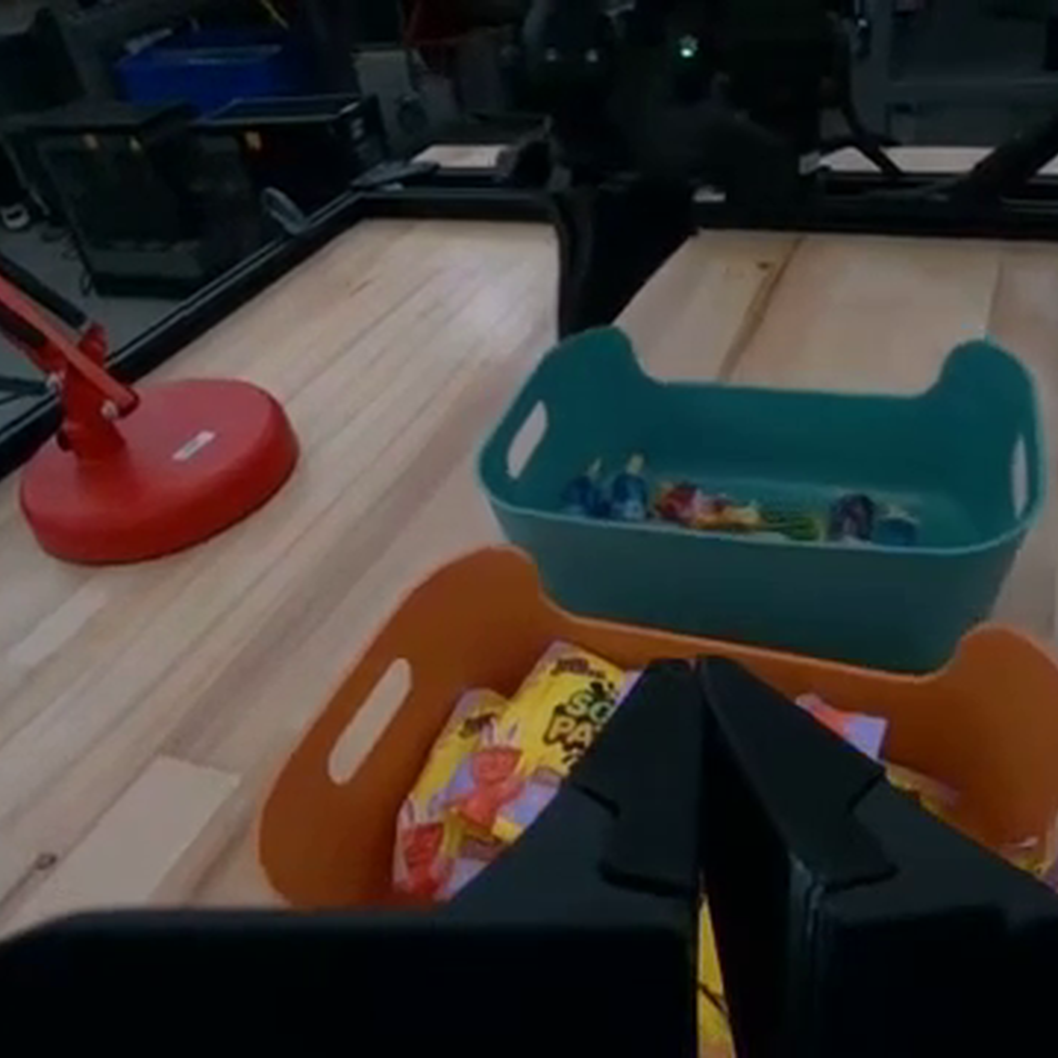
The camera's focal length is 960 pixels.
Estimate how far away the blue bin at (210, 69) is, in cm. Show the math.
Actual size ≈ 62.0 cm
Edges: (119, 73), (310, 73)
Size in the image = 310 - 119 = 191 px
Distance from the camera = focal length × actual size / size in the image = 960 × 62.0 / 191 = 311.6 cm
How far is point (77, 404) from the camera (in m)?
0.491
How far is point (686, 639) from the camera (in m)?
0.314
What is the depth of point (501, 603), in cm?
33.3
